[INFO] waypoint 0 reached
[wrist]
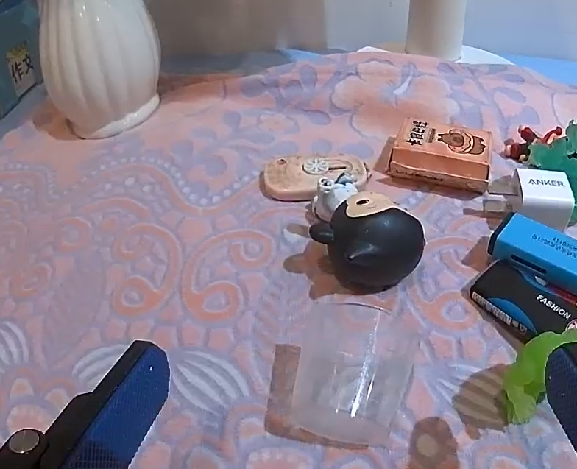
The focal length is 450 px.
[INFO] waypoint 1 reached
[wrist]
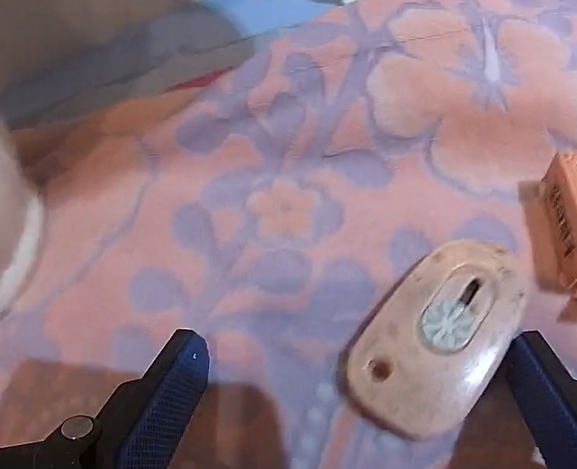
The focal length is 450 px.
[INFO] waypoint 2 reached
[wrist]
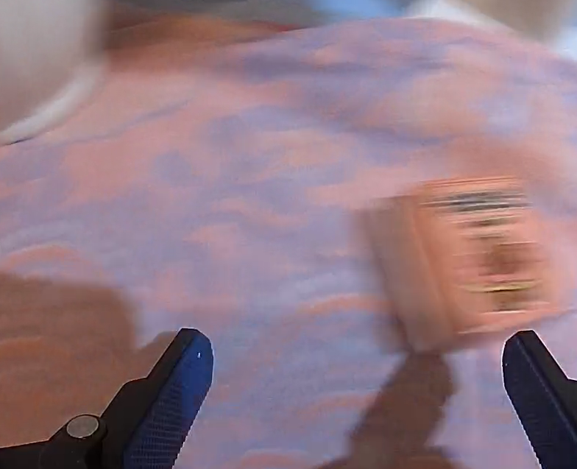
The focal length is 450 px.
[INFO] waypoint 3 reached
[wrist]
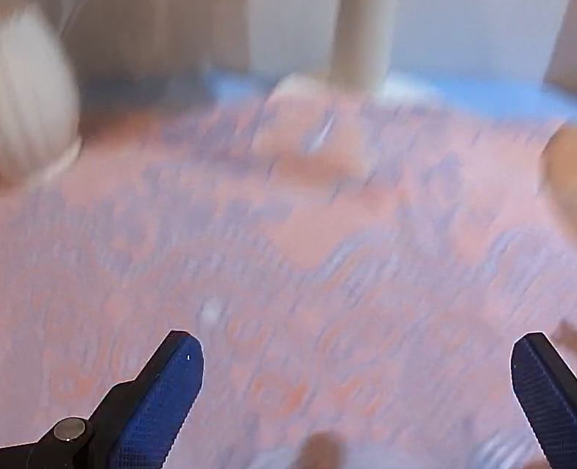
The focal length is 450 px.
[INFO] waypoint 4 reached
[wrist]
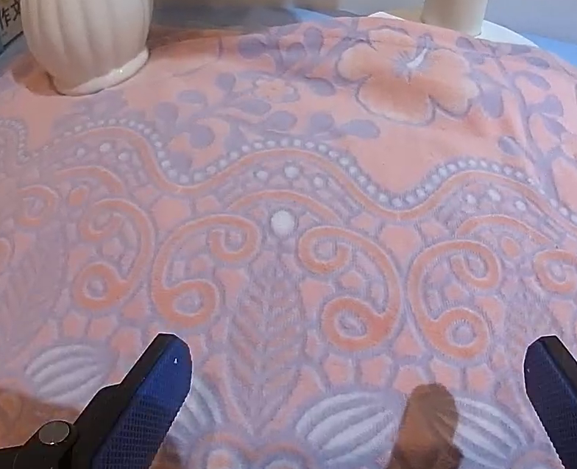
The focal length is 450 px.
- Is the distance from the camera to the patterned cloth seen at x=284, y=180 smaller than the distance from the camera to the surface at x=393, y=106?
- Yes
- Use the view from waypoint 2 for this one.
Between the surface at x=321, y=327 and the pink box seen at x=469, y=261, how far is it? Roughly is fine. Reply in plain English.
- Roughly 51 millimeters.
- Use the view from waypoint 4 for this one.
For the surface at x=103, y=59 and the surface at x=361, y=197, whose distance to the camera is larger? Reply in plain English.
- The surface at x=103, y=59 is further.
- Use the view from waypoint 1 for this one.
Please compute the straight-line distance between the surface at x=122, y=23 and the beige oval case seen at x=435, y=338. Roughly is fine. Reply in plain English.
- That's roughly 261 millimeters.
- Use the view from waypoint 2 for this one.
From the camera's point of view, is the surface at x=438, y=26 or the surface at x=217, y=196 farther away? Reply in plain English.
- The more distant is the surface at x=438, y=26.
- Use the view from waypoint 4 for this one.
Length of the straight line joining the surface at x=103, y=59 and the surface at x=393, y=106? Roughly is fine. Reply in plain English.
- Around 184 millimeters.
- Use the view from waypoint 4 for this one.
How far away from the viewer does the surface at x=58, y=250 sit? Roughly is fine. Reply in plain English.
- The depth is 177 millimeters.
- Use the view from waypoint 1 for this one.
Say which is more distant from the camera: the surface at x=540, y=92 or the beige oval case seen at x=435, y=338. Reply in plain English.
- It would be the surface at x=540, y=92.
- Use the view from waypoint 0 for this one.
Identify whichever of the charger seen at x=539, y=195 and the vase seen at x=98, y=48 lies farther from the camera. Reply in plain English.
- It's the vase.
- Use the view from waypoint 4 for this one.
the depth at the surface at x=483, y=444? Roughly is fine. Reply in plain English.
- It's 122 millimeters away.
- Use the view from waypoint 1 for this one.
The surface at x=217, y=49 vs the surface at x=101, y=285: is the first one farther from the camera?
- Yes
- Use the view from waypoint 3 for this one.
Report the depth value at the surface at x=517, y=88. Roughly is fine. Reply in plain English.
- The surface at x=517, y=88 sits about 444 millimeters away.
